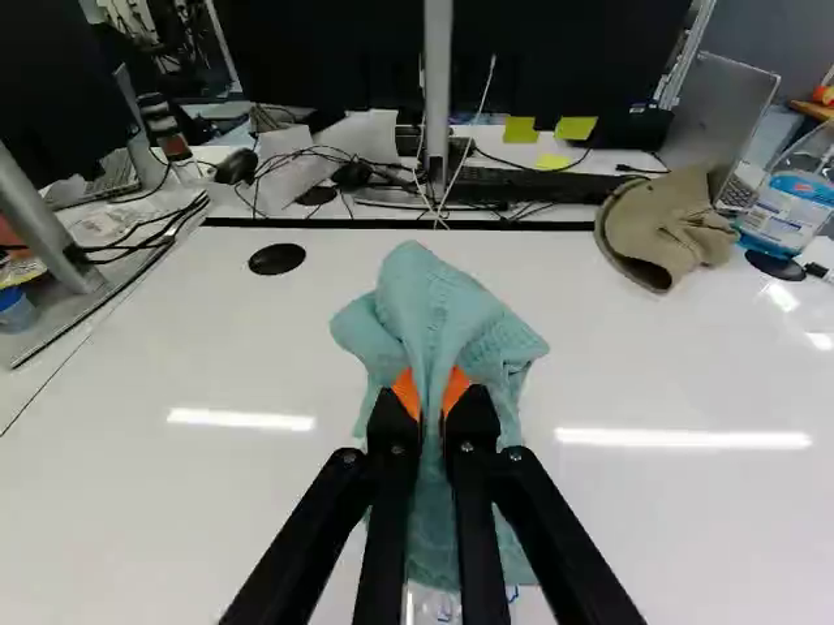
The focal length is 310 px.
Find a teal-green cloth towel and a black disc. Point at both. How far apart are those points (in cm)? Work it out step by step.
Teal-green cloth towel: pixel (430, 319), depth ≈ 19.0 cm
Black disc: pixel (276, 259), depth ≈ 48.0 cm
Difference across the image ≈ 25.5 cm
Depth difference = 48.0 - 19.0 = 29.0 cm
Distance = √(difference across the image² + depth difference²) = √(25.5² + 29.0²) = 38.6 cm
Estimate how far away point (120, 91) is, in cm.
58.0
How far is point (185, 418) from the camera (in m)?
0.30
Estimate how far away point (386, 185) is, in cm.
63.7
